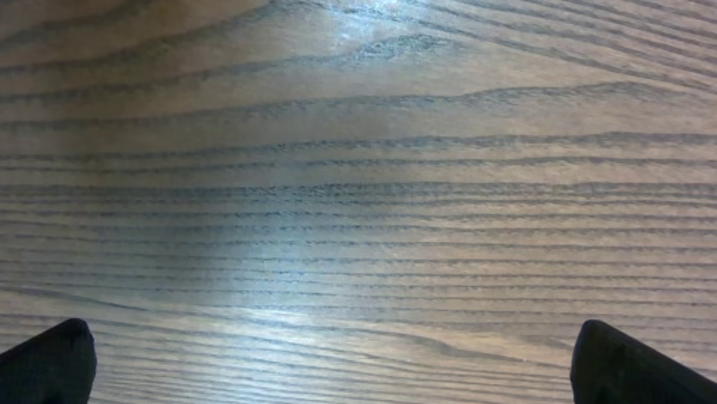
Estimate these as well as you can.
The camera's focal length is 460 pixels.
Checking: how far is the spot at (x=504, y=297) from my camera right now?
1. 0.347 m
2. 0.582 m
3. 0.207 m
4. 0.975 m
3. 0.207 m
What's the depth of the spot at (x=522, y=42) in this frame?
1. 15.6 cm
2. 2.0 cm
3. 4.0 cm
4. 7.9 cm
1. 15.6 cm
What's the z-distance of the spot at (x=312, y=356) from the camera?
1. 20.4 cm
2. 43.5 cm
1. 20.4 cm
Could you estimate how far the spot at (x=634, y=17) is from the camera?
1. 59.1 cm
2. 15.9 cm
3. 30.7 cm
2. 15.9 cm
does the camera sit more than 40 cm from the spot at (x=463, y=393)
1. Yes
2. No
2. No
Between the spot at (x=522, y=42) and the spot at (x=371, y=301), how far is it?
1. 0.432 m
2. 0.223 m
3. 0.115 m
3. 0.115 m
